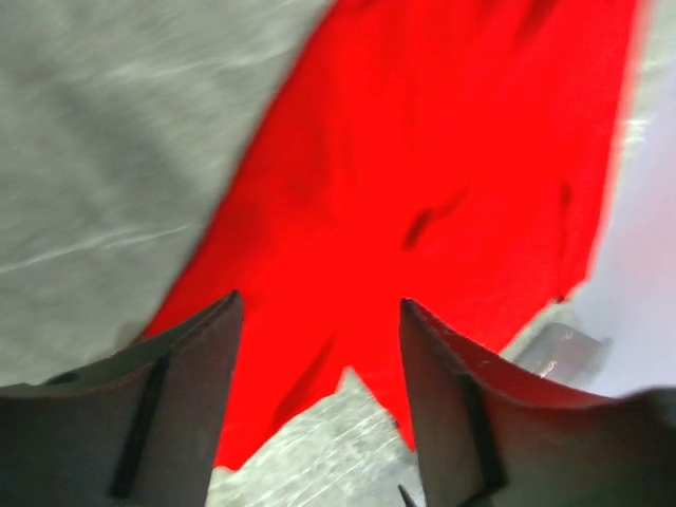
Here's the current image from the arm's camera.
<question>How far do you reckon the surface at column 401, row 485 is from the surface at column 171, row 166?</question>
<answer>72.3 cm</answer>
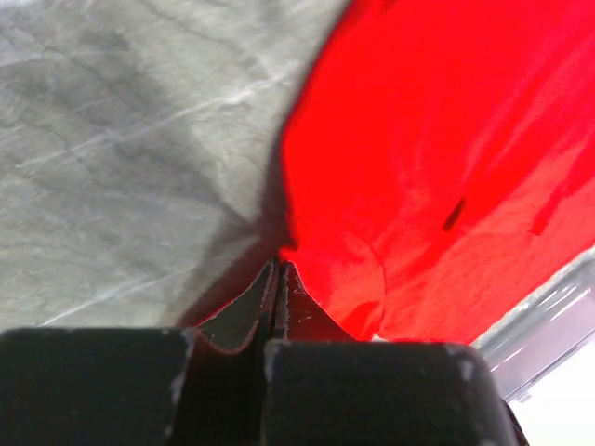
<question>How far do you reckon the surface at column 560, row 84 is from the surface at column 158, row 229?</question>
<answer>22.0 cm</answer>
